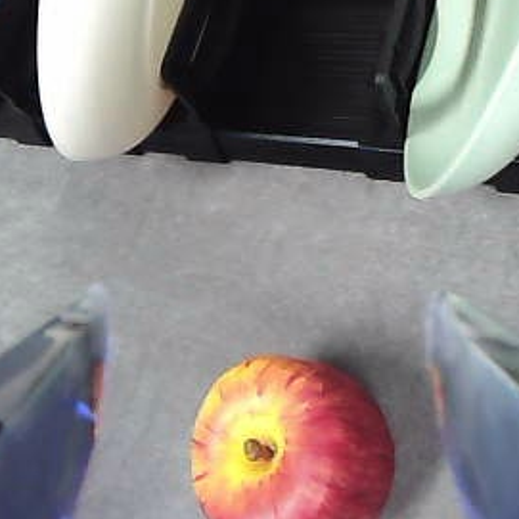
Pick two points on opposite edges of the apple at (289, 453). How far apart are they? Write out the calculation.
Physical size ≈ 7.2 cm
Opposite edges: (191, 449), (392, 458)
Apparent size = sqrt((392 - 191)^2 + (458 - 449)^2) = 201 px
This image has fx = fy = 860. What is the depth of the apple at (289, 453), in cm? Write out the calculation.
Depth = focal length * physical size / apparent size = 860 * 7.2 / 201 = 30.8 cm
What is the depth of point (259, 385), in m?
0.31
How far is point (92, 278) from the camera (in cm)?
43.5
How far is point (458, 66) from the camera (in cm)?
39.2
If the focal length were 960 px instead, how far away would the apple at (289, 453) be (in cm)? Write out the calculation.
Depth = focal length * physical size / apparent size = 960 * 7.2 / 201 = 34.4 cm
